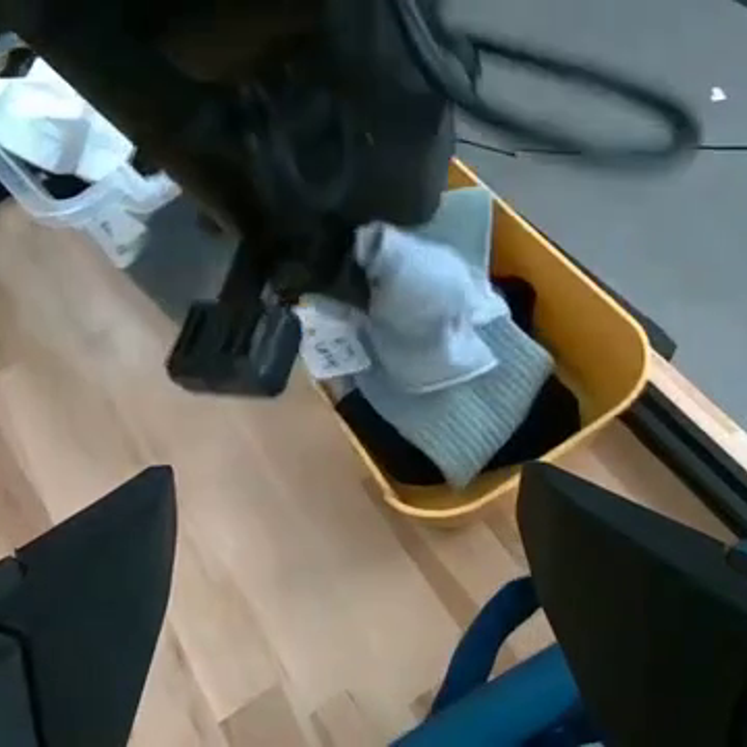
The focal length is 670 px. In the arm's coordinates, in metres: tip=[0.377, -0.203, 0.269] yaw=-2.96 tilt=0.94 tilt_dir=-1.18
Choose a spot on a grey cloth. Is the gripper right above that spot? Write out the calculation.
Grey cloth: pixel (432, 301)
Where the gripper would land: (452, 660)
Offset right in the picture ≈ 0.011 m (as if seen from straight overhead; perspective puts the point's pixel left of the landing spot)
Offset up in the picture ≈ 0.160 m
Picture right, in the arm's axes = (cos(yaw), sin(yaw)) = (cos(-2.96), sin(-2.96)) = (-0.984, -0.181)
Picture up, in the arm's axes = (-sin(yaw), cos(yaw)) = (0.181, -0.984)
Move = offset right · picture right + offset up · picture up = 0.011 · (-0.984, -0.181) + 0.160 · (0.181, -0.984) = (0.018, -0.159) m
Target = tip + move = (0.377, -0.203) + (0.018, -0.159) = (0.395, -0.362) m
Distance to move = √(0.018² + (-0.159)²) = 0.160 m
Lined up (within 0.02 m)? 0.160 ≥ 0.02, so no
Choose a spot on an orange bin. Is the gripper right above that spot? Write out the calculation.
Orange bin: pixel (598, 333)
Where the gripper would land: (452, 660)
Offset right in the picture ≈ 0.089 m
Offset up in the picture ≈ 0.154 m
Picture right, in the arm's axes = (cos(yaw), sin(yaw)) = (cos(-2.96), sin(-2.96)) = (-0.984, -0.181)
Picture up, in the arm's axes = (-sin(yaw), cos(yaw)) = (0.181, -0.984)
Move = offset right · picture right + offset up · picture up = 0.089 · (-0.984, -0.181) + 0.154 · (0.181, -0.984) = (-0.060, -0.168) m
Target = tip + move = (0.377, -0.203) + (-0.060, -0.168) = (0.317, -0.371) m
Distance to move = √((-0.060)² + (-0.168)²) = 0.178 m
Lined up (within 0.02 m)? 0.178 ≥ 0.02, so no
